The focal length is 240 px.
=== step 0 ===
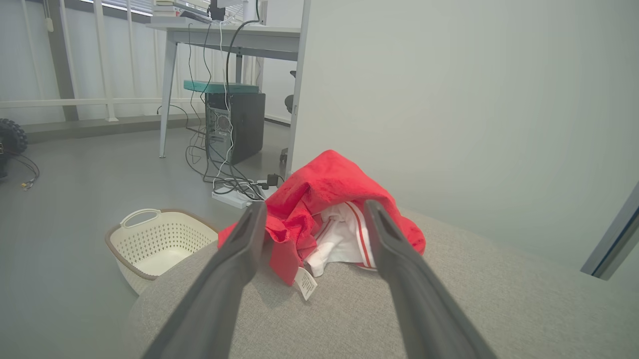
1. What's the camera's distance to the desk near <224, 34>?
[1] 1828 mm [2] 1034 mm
2
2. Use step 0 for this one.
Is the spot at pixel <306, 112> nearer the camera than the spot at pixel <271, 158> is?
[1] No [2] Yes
2
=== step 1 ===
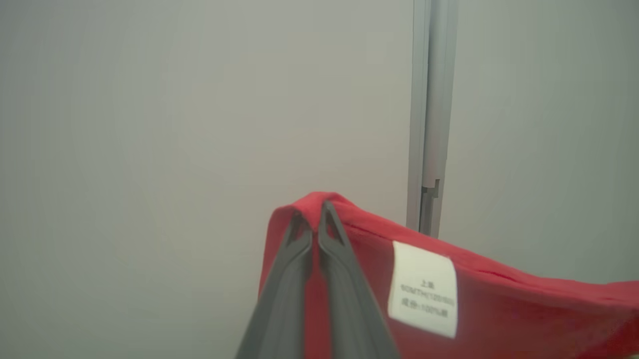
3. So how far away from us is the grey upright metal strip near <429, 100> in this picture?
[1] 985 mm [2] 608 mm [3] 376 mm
3
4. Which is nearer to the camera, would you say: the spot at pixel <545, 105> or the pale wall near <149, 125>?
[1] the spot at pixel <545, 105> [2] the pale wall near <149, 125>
2
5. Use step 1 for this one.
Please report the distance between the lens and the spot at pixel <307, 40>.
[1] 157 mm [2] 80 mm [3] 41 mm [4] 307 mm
4
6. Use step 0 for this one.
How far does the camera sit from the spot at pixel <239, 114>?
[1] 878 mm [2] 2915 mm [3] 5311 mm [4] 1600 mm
4
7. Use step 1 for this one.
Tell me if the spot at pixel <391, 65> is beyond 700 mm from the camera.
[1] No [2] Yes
1
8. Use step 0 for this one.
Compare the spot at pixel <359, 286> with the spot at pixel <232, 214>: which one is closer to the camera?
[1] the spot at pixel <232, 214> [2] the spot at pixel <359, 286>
2
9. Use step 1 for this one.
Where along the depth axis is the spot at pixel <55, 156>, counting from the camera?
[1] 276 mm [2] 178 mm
1
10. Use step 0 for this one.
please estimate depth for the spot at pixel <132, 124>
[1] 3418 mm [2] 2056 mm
2
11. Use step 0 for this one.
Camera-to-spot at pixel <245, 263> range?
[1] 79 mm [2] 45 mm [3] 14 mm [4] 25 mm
1
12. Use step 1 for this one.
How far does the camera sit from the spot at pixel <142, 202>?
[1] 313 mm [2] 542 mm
1
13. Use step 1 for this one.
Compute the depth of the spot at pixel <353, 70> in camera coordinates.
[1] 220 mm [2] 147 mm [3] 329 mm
3
